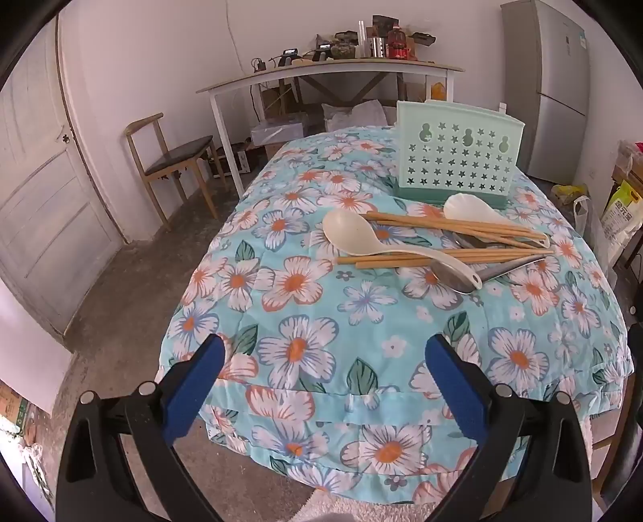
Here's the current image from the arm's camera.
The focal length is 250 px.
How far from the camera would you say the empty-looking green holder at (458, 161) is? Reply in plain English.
About 0.263 m.
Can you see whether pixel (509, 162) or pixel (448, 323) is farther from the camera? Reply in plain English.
pixel (509, 162)
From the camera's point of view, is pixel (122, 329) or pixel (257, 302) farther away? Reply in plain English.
Pixel (122, 329) is deeper.
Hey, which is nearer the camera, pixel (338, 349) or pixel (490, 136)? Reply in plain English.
Pretty sure it's pixel (338, 349).
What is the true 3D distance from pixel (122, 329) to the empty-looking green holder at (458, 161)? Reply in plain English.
They're about 1.263 m apart.
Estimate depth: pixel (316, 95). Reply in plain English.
It's roughly 1.735 m from the lens.
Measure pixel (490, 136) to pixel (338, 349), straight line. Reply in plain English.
They're about 0.311 m apart.
